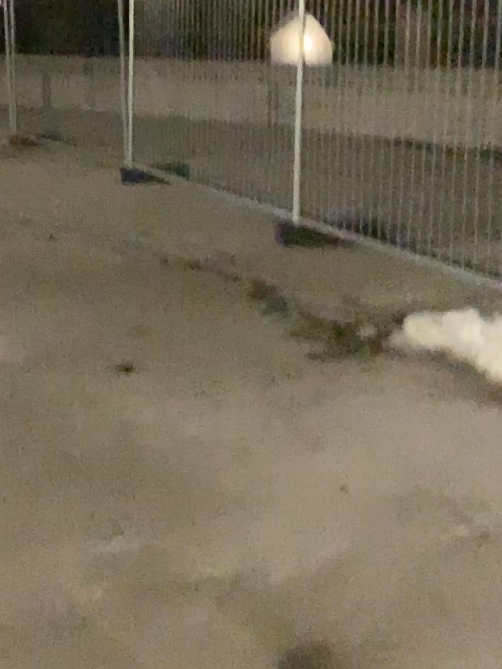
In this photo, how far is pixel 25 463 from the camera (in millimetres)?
3595

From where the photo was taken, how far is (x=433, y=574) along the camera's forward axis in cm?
295

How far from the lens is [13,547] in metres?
3.02

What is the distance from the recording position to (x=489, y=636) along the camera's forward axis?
8.80ft

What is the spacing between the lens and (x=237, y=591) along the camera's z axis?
2.82 meters

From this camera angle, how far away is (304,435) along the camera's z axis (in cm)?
392

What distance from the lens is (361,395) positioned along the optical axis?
14.3 ft

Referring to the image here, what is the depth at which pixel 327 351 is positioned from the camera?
16.4 feet
